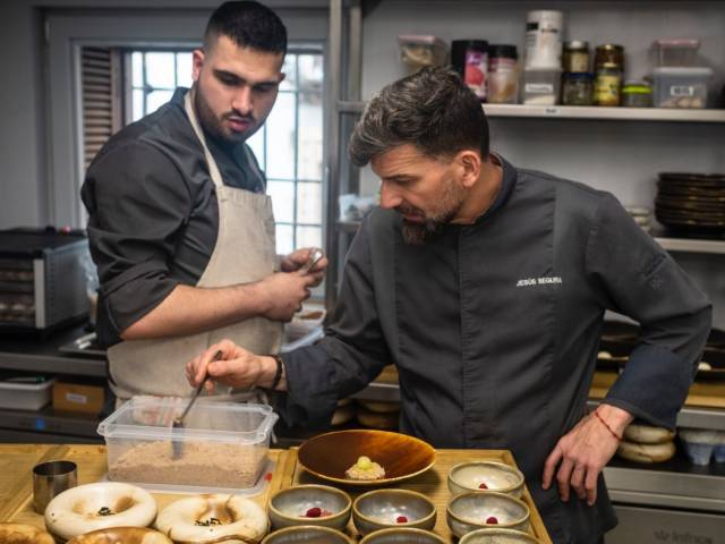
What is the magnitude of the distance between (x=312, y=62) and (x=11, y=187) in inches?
51.0

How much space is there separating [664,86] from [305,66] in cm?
132

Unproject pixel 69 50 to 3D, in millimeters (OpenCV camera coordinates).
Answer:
(-1141, -863, 3375)

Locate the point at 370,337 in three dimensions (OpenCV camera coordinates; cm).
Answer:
(2, 14, 193)

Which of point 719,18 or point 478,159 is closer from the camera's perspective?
point 478,159

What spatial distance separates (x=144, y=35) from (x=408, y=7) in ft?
3.31

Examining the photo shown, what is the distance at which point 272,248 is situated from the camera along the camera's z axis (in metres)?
2.18

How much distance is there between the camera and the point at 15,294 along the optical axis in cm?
280

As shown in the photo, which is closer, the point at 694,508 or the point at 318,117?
the point at 694,508

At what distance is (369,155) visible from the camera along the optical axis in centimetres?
168

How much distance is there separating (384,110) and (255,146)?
6.03 feet

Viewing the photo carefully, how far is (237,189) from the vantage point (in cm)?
203

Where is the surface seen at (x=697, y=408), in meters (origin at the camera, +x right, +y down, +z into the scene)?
(0.93, 0.38, 2.42)

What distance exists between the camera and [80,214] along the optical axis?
3.50 m

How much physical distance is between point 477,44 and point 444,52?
7.9 inches

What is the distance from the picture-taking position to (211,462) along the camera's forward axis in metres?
1.52

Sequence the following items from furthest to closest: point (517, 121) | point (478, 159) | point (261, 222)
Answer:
point (517, 121) → point (261, 222) → point (478, 159)

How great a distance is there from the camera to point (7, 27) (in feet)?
11.0

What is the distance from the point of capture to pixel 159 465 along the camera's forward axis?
1521mm

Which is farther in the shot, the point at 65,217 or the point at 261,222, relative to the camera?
the point at 65,217

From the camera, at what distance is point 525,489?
150cm

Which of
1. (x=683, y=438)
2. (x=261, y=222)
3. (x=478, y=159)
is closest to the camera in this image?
(x=478, y=159)

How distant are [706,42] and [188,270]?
198 centimetres
